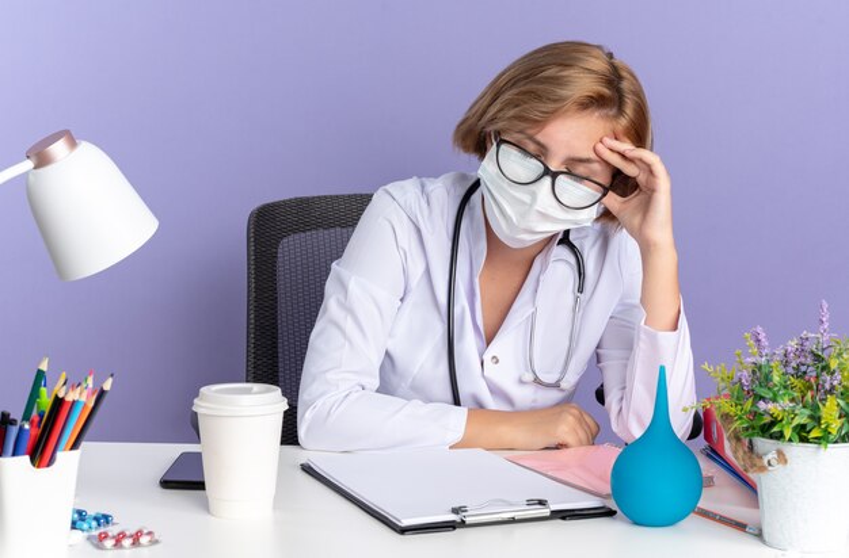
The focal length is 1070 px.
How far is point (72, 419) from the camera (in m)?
0.96
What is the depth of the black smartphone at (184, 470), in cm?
124.7
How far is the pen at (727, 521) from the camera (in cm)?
115.9
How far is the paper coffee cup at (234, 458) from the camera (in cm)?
111.3
